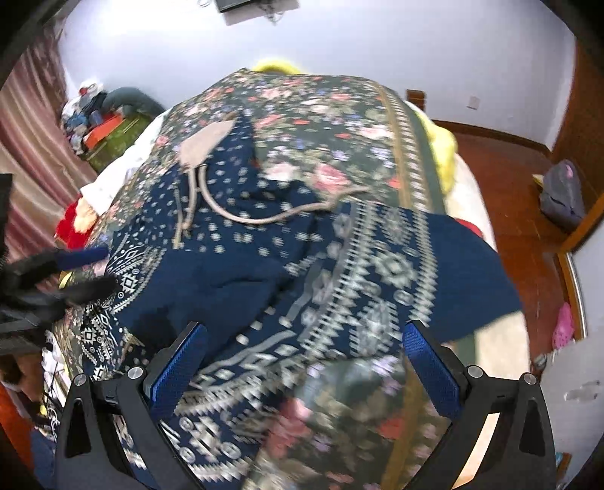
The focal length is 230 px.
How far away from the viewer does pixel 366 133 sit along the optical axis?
1.091 ft

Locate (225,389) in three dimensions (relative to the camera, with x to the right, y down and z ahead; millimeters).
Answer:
(-66, 115, 164)

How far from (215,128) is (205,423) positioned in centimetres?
46.6

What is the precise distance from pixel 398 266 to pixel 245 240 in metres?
0.167

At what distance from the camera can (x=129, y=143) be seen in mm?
1123

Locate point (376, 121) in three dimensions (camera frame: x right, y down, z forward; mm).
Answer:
(129, -235, 348)

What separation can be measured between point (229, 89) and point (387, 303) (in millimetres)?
694

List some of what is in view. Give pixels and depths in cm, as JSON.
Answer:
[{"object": "bed", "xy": [464, 192], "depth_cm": 32.5}, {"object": "floral spread", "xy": [321, 124], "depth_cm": 36.6}]

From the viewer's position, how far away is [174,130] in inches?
21.23

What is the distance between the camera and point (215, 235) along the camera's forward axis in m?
0.279

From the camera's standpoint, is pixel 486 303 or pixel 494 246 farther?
pixel 494 246

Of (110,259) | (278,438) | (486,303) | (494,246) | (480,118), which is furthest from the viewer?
(480,118)

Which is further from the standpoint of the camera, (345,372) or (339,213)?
(339,213)

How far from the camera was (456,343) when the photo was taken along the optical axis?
14.6 centimetres

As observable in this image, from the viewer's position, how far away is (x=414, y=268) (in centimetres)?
18.6

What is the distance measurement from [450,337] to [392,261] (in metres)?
0.084

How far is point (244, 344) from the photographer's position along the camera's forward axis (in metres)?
0.190

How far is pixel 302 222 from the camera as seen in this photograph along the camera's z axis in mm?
243
